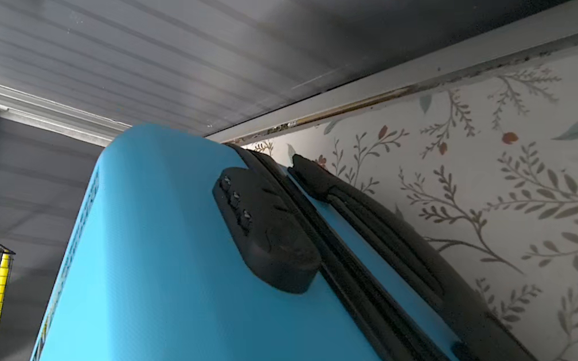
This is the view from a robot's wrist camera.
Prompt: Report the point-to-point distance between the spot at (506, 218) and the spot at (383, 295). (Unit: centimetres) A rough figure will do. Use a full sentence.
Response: The distance of the spot at (506, 218) from the spot at (383, 295) is about 12 centimetres.

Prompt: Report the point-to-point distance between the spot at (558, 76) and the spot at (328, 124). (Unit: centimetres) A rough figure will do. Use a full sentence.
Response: The distance of the spot at (558, 76) from the spot at (328, 124) is about 20 centimetres.

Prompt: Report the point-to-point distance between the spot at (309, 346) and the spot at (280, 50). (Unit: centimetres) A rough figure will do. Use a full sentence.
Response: The distance of the spot at (309, 346) from the spot at (280, 50) is about 31 centimetres.

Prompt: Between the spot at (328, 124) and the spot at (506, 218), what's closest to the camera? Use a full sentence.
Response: Between the spot at (506, 218) and the spot at (328, 124), the nearer to the camera turns out to be the spot at (506, 218).

